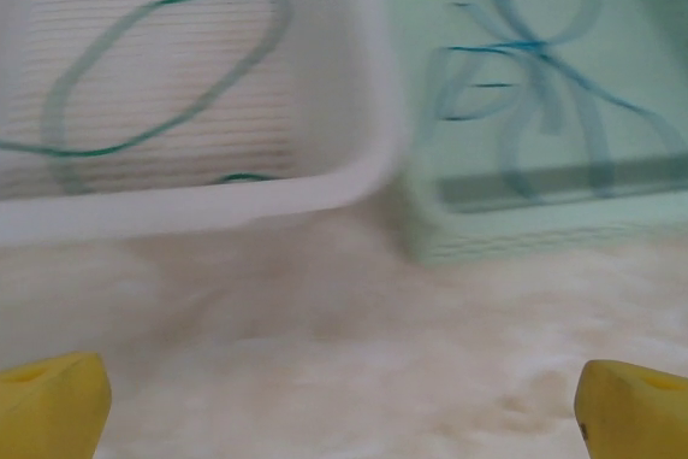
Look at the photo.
| finger-to-white basket at (312,119) gap (centimeters) | 21.8 |
| finger alignment to the pale mint perforated plastic basket at (656,49) (centimeters; use signs: + is right and down) | 23.8, -2.3 |
| the pale mint perforated plastic basket at (656,49) ahead of fingertips along the tool axis (centimeters) | 30.5 |
